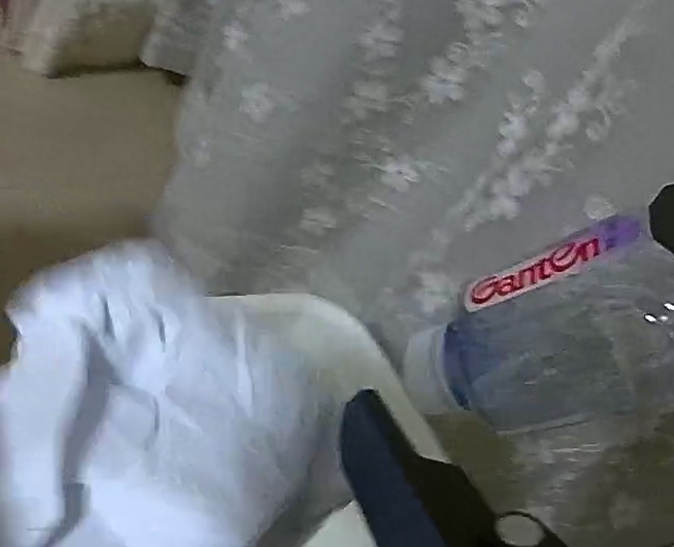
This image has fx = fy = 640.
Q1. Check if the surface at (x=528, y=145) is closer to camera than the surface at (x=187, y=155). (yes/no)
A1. Yes

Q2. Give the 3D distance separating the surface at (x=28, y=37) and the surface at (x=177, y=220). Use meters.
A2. 0.395

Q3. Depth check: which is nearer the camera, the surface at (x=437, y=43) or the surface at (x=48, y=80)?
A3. surface at (x=437, y=43)

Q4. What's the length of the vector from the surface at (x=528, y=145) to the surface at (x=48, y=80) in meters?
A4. 0.668

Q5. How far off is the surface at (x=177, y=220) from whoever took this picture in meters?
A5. 0.624

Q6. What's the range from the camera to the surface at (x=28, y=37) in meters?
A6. 0.753

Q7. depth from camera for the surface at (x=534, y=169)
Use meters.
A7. 0.402

